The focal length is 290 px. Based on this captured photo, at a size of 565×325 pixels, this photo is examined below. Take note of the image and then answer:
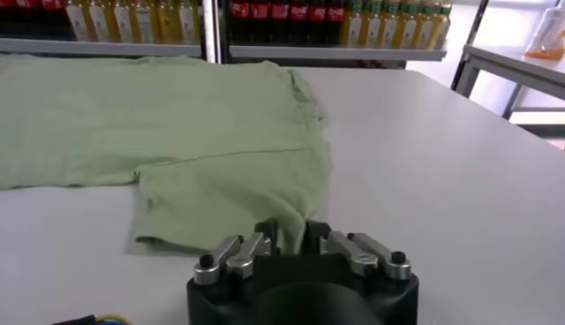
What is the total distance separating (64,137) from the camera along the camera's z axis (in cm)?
33.6

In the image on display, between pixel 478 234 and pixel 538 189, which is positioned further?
pixel 538 189

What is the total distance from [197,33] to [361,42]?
63.0cm

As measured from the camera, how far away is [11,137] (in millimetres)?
329

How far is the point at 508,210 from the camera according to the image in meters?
0.280

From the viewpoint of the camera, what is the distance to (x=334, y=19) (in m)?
1.100

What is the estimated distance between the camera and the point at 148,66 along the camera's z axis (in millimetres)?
563

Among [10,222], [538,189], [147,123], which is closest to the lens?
[10,222]

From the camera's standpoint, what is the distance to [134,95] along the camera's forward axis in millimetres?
446

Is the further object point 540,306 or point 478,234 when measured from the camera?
point 478,234

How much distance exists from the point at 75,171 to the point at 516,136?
1.803 feet

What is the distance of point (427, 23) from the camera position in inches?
45.05

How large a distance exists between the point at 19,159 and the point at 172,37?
0.909 meters

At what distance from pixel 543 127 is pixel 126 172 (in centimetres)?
294.9

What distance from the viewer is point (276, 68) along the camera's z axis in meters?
0.591

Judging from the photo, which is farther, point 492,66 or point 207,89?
point 492,66

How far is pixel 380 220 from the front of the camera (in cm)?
25.7

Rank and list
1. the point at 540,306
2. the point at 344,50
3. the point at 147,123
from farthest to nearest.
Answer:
the point at 344,50 > the point at 147,123 > the point at 540,306

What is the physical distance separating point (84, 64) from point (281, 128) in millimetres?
445

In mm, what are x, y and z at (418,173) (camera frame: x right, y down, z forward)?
(146, 8, 323)

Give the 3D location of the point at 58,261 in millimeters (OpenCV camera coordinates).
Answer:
(-159, 67, 202)

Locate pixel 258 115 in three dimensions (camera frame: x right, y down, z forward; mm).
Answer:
(-39, -71, 411)

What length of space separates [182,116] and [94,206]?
0.587 ft
